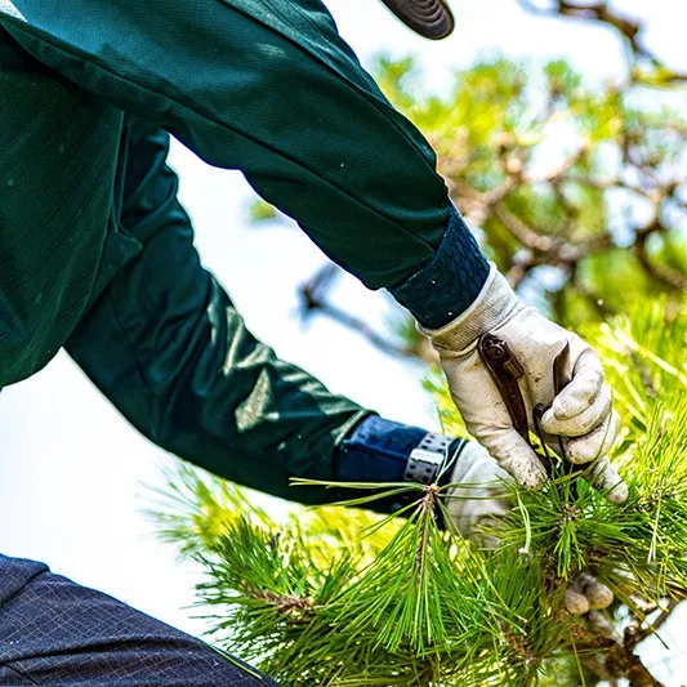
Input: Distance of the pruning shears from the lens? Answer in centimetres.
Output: 155
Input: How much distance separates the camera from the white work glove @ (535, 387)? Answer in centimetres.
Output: 156
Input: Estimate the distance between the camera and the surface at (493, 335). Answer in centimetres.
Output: 154
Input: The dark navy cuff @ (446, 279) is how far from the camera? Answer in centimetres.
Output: 152
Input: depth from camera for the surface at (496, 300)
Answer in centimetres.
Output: 155
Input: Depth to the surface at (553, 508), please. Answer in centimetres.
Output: 149
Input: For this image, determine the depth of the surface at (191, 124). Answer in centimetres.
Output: 144
